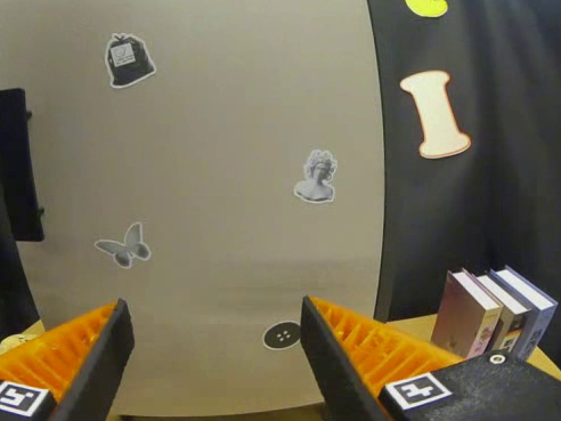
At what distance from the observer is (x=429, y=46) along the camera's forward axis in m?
1.02

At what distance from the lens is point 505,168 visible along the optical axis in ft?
3.21

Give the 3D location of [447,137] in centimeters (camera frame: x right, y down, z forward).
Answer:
(56.5, -24.1, 109.9)

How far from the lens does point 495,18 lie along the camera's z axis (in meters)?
0.89

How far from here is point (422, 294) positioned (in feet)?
3.87

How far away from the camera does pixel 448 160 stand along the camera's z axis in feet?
3.65

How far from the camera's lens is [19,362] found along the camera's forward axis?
0.08 meters

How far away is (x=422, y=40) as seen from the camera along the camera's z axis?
1.02 m

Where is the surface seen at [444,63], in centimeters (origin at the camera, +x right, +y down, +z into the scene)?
(57.1, -50.9, 103.3)

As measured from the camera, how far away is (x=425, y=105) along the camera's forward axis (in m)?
1.08

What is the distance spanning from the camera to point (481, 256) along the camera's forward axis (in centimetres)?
107.0
